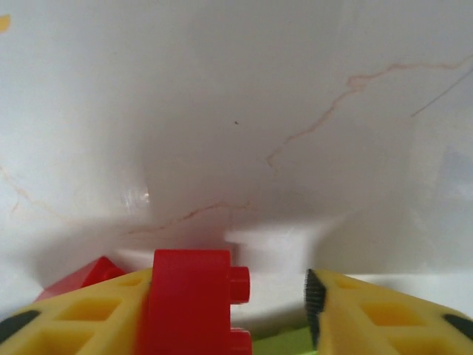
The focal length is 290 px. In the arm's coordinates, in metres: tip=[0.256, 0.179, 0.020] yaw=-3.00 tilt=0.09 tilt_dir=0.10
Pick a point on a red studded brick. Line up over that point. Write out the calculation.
Red studded brick: at (194, 303)
Going straight down, the gripper lands at: (239, 281)
Offset right in the image ~ -0.009 m
Offset up in the image ~ 0.013 m, ignoring height (the point only appears below the landing spot because of the viewpoint)
Image right, in the arm's axes = (cos(yaw), sin(yaw)) = (cos(-3.00), sin(-3.00)) = (-0.990, -0.141)
Image up, in the arm's axes = (-sin(yaw), cos(yaw)) = (0.141, -0.990)
Move = offset right * image right + offset up * image up = -0.009 * (-0.990, -0.141) + 0.013 * (0.141, -0.990) = (0.011, -0.012) m
Goal = tip + move = (0.256, 0.179) + (0.011, -0.012) = (0.267, 0.167) m
Length of the move = sqrt(0.011**2 + (-0.012)**2) = 0.016 m
Lined up already (within 0.02 m)? 0.016 < 0.02, so yes
